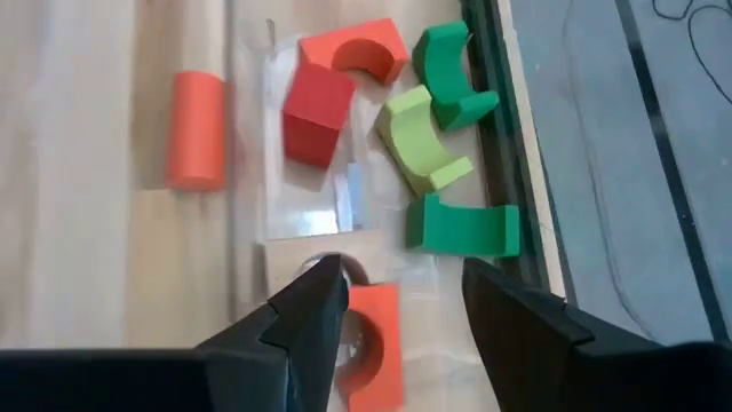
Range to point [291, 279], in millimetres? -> 186 mm
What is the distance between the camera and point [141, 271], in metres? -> 0.202 m
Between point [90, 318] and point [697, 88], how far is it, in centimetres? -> 211.3 cm
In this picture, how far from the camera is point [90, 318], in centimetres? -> 19.2 cm
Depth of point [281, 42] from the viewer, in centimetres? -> 25.0 cm
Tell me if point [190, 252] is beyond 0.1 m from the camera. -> Yep
